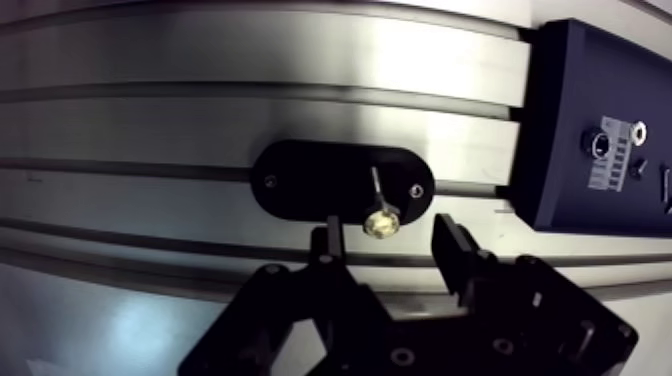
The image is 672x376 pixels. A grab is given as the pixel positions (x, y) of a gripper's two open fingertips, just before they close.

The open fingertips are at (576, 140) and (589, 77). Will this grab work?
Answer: No

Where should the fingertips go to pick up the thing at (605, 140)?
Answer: [[585, 172], [599, 111]]

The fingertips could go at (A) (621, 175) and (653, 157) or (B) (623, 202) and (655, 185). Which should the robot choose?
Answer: A

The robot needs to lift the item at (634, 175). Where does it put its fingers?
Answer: [[629, 153], [644, 178]]

